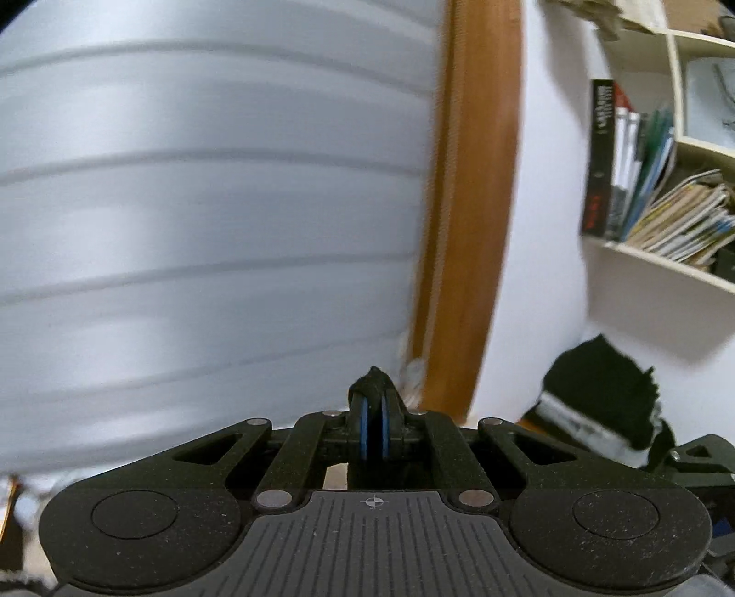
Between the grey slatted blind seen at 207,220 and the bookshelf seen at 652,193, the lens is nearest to the grey slatted blind.
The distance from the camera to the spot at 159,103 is 22cm.
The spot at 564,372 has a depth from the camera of 75cm.
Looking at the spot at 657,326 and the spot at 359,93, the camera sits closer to the spot at 359,93.
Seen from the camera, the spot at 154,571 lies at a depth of 4cm.
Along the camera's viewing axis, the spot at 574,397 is 71cm out.
